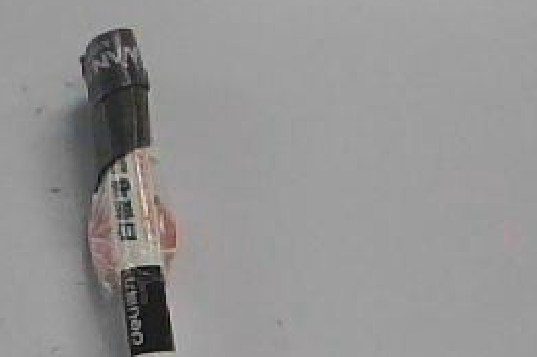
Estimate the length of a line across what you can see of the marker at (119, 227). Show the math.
Real size ≈ 3.0 cm
Opposite edges: (88, 229), (176, 225)
Size in the image = sqrt((176 - 88)^2 + (229 - 225)^2) = 88 px
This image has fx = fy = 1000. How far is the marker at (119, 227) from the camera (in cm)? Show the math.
Distance from the camera = focal length * real size / size in the image = 1000 * 3.0 / 88 = 34.1 cm
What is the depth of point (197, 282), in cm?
34.5
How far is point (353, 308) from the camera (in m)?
0.344
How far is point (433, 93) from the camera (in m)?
0.359
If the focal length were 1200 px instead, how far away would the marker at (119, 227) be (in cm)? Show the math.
Distance from the camera = focal length * real size / size in the image = 1200 * 3.0 / 88 = 40.9 cm
